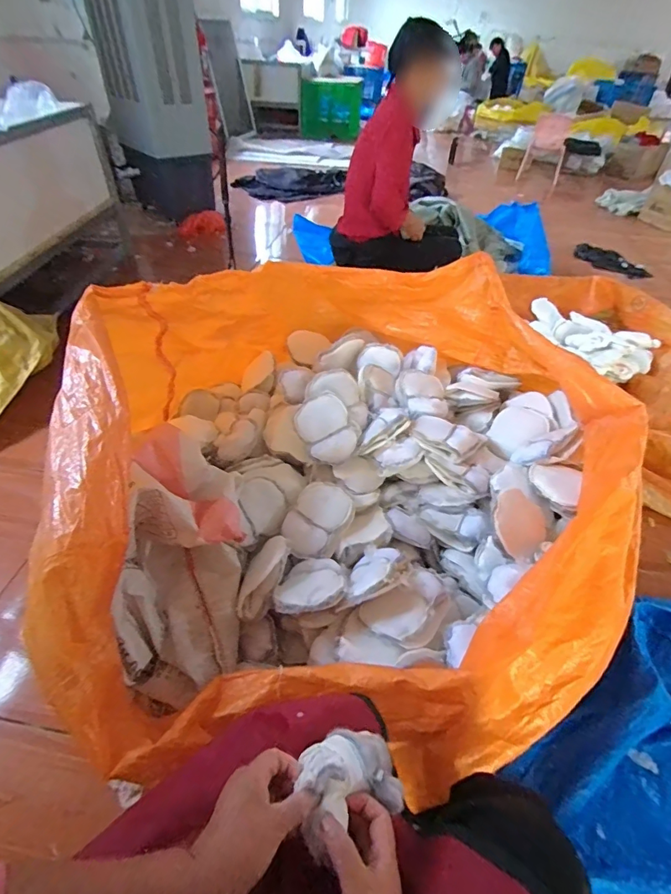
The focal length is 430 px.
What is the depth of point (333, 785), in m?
0.413
